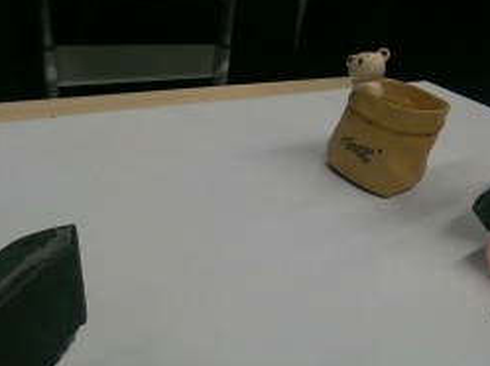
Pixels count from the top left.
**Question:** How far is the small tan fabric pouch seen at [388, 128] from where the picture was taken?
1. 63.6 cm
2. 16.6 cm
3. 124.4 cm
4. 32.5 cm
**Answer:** 4

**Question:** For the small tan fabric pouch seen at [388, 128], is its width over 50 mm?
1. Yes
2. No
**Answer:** 1

